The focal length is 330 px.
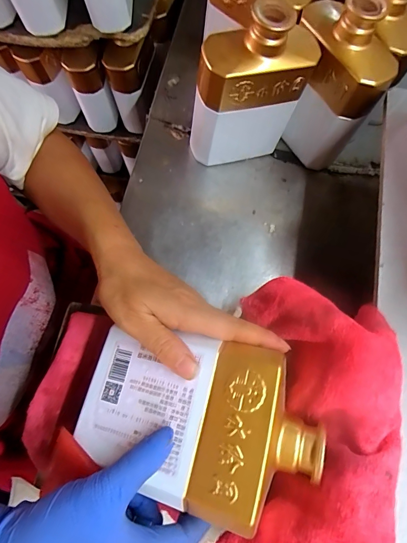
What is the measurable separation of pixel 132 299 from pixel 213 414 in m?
0.10

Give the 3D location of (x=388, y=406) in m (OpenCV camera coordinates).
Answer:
(0.112, 0.082, 0.200)

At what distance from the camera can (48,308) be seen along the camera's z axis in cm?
34.8

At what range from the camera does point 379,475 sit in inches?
7.51

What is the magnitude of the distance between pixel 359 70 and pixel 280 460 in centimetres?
33.5

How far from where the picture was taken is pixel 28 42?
461mm

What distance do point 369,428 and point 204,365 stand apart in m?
0.11

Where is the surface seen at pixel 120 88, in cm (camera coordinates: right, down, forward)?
(-13.3, -29.2, 52.8)

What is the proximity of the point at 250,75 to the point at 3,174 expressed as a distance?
247 mm

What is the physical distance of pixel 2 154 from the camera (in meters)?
0.30

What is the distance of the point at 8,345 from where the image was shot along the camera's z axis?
0.32 metres

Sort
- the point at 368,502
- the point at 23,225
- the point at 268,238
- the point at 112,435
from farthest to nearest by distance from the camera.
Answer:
the point at 268,238, the point at 23,225, the point at 112,435, the point at 368,502

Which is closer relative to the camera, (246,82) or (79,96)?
(246,82)

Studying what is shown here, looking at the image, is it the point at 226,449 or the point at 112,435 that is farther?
the point at 112,435

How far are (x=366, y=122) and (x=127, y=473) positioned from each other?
1.585ft

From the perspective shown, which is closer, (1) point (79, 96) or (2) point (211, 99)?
(2) point (211, 99)

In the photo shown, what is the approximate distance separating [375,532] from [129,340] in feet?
0.62

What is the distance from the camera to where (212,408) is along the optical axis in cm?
21.8

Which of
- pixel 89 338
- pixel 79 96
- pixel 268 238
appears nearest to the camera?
pixel 89 338

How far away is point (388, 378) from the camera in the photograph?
0.664 feet

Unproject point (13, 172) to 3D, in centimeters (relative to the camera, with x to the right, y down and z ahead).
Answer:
(-18.1, -9.4, 31.5)

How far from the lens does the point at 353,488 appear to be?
0.624ft

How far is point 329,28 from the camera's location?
313mm
